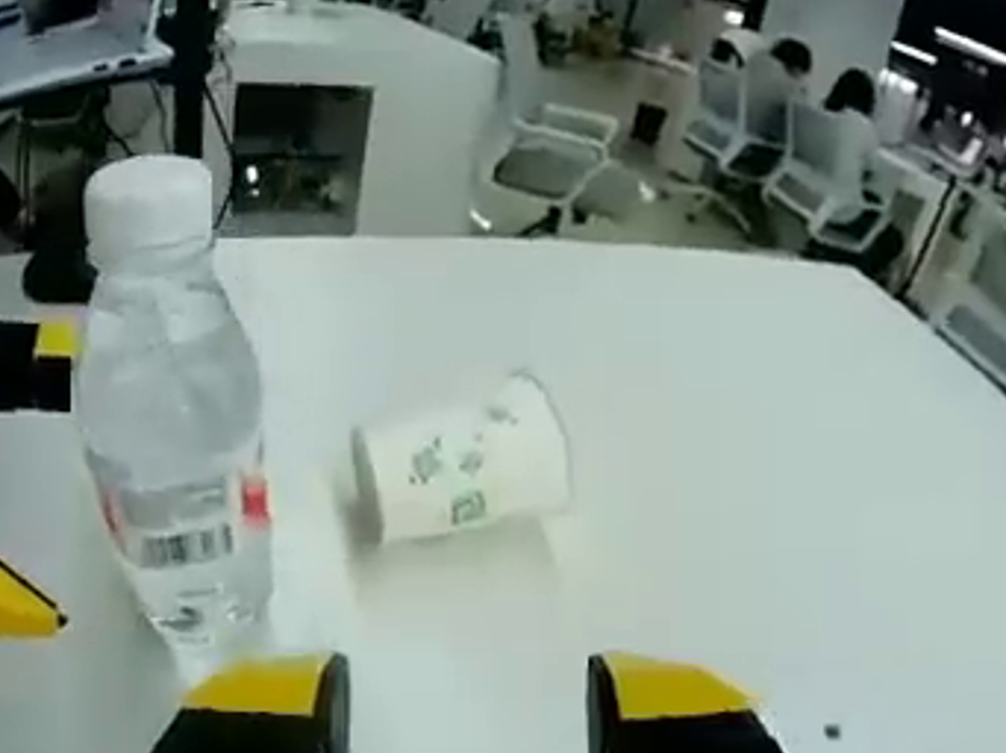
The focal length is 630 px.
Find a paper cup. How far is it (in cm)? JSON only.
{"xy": [442, 472], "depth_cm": 26.4}
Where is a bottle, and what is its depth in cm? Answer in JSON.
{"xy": [169, 392], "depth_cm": 15.3}
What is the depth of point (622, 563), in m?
0.297
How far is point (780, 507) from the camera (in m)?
0.346
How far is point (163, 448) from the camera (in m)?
0.158
